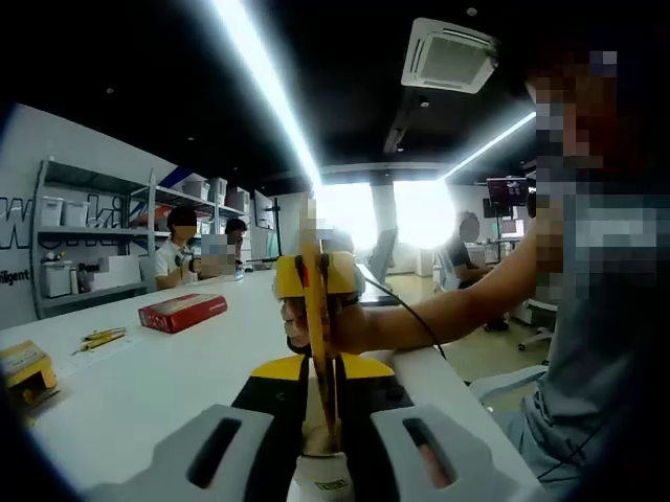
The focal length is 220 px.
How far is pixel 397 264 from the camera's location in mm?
4895

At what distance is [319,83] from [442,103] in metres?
1.75

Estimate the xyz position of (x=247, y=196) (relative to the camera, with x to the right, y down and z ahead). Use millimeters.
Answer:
(-1867, -1301, 4610)

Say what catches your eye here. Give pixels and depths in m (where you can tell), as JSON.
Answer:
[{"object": "red box", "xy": [182, 311], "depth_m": 0.444}, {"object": "yellow coffee pouch", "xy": [312, 314]}, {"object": "white table", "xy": [157, 387]}, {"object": "yellow box", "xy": [26, 366]}, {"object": "white cup", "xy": [319, 476]}]

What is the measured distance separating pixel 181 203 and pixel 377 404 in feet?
11.68

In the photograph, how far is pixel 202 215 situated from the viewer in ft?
10.51

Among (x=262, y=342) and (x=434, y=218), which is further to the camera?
(x=434, y=218)

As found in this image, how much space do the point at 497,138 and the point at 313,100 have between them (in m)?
3.01

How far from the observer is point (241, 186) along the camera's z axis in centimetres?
458.5

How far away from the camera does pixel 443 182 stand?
4791mm

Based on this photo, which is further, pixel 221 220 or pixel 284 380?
pixel 221 220

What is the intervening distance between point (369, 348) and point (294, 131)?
3268mm

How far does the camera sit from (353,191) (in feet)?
16.50

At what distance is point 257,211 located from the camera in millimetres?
2009

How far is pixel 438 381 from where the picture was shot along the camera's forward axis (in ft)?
0.71

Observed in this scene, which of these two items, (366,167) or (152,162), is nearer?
(152,162)

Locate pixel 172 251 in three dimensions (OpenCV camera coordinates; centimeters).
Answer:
(-109.2, -1.7, 124.0)

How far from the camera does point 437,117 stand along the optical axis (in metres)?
2.75
